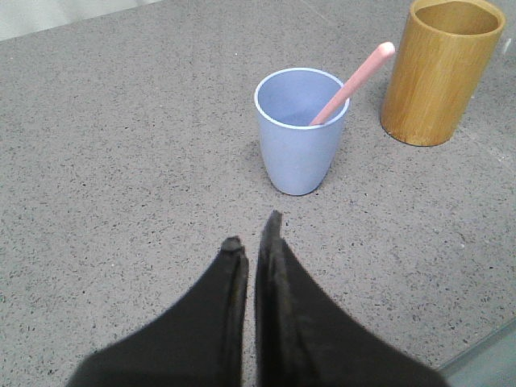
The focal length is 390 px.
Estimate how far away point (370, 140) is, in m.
0.437
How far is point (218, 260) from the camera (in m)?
0.103
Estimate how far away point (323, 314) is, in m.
0.075
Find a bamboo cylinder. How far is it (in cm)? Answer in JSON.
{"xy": [450, 38], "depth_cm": 33.5}
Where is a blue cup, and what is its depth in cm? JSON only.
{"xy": [298, 151], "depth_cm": 32.5}
